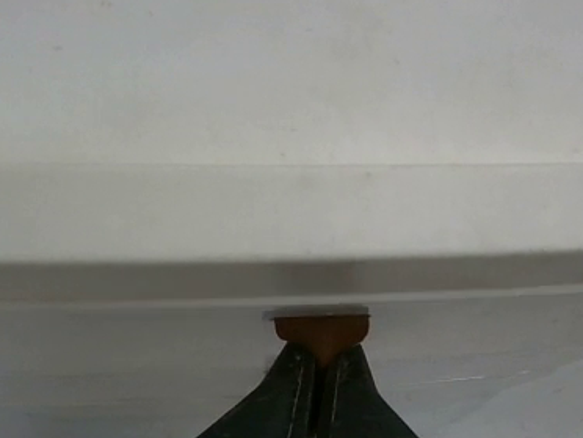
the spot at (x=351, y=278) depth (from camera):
103mm.
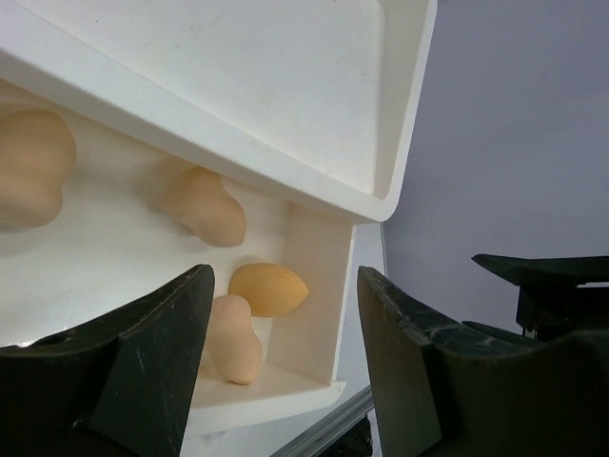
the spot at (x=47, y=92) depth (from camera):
126mm.
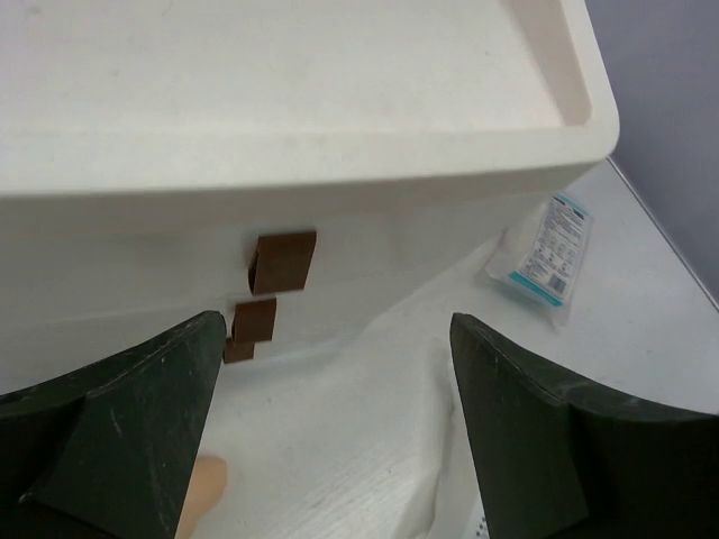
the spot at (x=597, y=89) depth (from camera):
175mm.
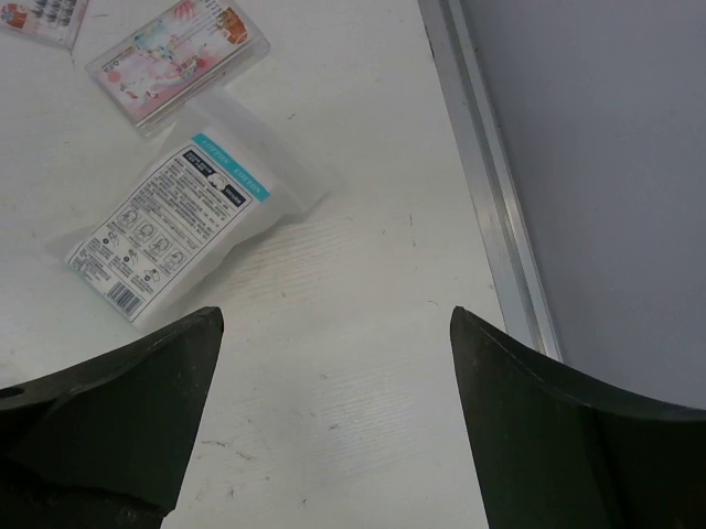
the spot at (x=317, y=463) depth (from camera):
309mm.
